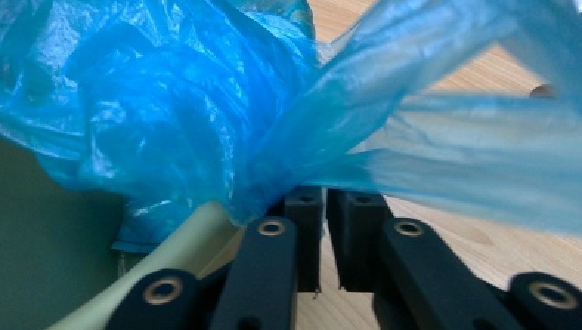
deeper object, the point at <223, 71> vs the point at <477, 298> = The point at <223, 71>
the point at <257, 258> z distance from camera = 6.3 cm
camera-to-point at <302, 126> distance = 9.3 cm
